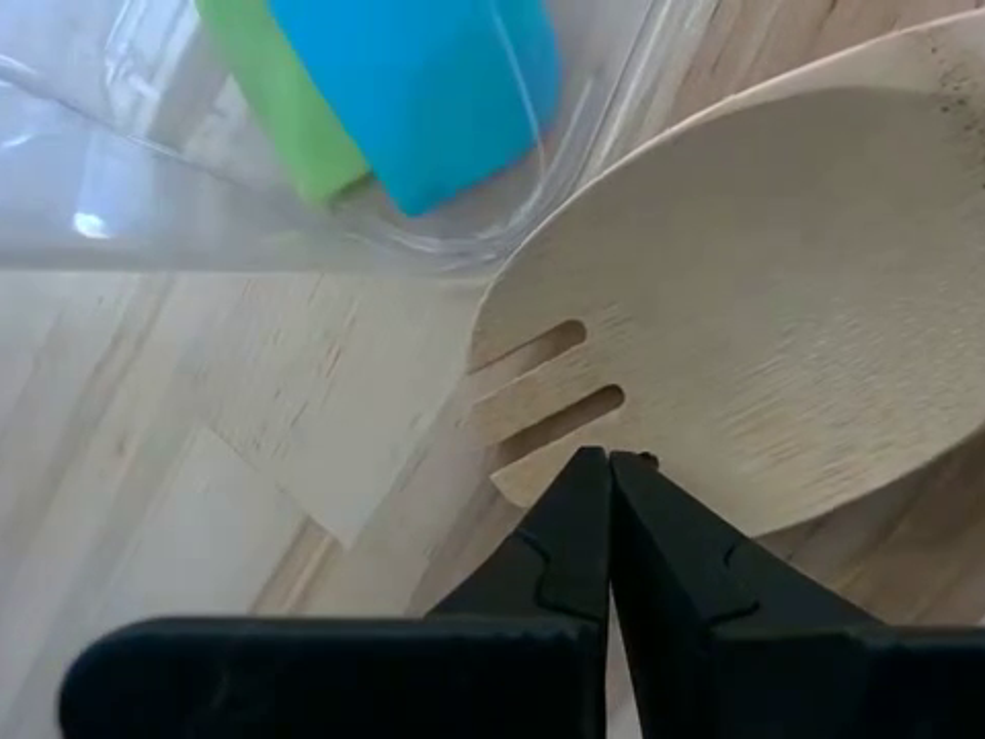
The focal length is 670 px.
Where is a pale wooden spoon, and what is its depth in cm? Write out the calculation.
Position in the image: (846, 265)
Edge pixels: (778, 78), (930, 458)
Size in pixels = sqrt((930 - 778)**2 + (458 - 78)**2) = 409 px
Actual size ~ 5.4 cm
Distance = focal length * actual size / size in pixels = 670 * 5.4 / 409 = 8.8 cm
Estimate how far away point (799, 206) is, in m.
0.09
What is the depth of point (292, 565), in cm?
13.0
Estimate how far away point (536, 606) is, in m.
0.06
